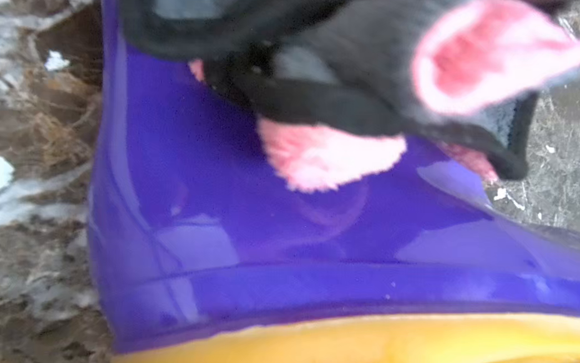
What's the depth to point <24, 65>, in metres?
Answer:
0.103
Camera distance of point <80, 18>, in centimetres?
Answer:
11.3
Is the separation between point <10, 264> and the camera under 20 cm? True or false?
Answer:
true
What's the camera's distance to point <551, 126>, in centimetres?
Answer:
26.4
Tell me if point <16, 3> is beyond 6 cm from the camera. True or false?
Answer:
true
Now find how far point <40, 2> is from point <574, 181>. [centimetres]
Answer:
32.2
